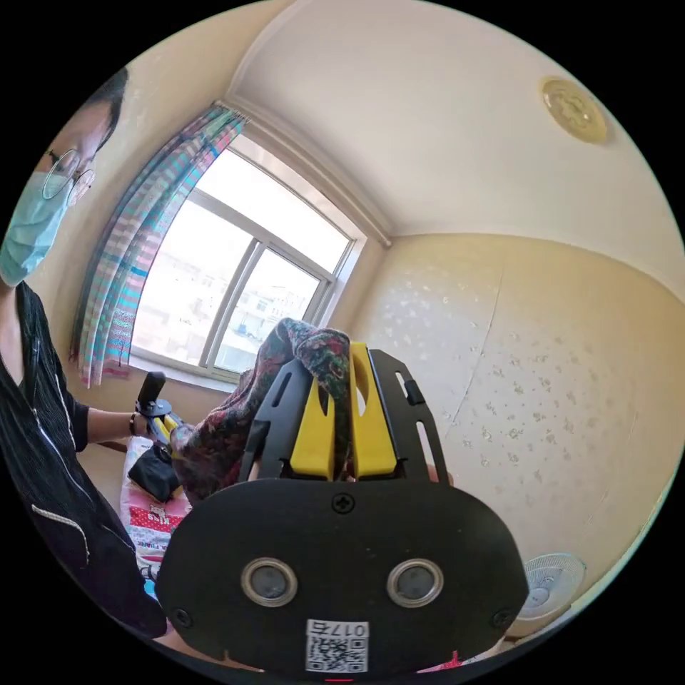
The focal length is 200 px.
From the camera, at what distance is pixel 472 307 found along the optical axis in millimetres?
1199

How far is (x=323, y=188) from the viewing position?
1.333m

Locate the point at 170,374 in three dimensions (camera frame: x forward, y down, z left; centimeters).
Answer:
(109.6, 18.2, 122.4)

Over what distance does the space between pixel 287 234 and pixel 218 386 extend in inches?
54.26

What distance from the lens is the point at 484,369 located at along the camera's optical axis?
3.412ft

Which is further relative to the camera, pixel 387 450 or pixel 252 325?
pixel 252 325

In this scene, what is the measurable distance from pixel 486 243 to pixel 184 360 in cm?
252.7

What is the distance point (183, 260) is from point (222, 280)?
33.8 centimetres

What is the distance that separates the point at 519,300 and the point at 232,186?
2.206m

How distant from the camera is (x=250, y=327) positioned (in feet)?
5.084

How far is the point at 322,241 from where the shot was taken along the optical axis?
1759 millimetres

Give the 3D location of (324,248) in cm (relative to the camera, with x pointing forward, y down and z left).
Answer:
(179.5, -97.1, 18.3)

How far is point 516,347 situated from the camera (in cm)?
92.4

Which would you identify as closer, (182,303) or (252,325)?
(182,303)

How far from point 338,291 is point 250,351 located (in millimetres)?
973

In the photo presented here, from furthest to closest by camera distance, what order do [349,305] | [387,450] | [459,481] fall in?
[349,305] → [459,481] → [387,450]

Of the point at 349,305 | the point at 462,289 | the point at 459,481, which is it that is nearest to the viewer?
the point at 459,481

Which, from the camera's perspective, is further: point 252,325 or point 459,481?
point 252,325

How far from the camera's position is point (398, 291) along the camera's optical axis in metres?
1.694

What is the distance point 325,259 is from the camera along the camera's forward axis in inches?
72.19

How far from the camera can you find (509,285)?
3.382ft

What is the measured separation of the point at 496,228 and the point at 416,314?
1.003 m

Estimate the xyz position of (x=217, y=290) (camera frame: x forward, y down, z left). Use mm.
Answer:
(1281, -431, 941)
